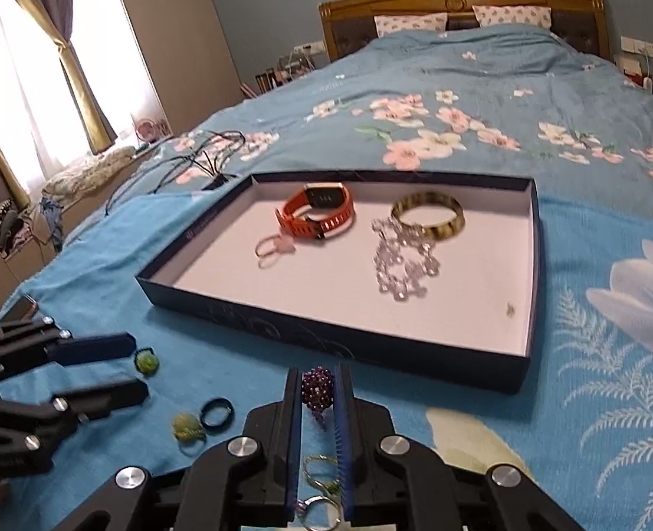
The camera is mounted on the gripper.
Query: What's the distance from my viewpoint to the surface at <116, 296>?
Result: 325 millimetres.
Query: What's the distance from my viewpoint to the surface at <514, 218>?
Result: 274 millimetres.
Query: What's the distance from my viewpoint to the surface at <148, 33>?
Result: 1937 millimetres.
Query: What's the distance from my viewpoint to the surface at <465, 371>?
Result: 165 millimetres.
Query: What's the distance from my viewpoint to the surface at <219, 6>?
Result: 2316 millimetres.
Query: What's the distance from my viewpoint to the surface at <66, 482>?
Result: 163 millimetres.
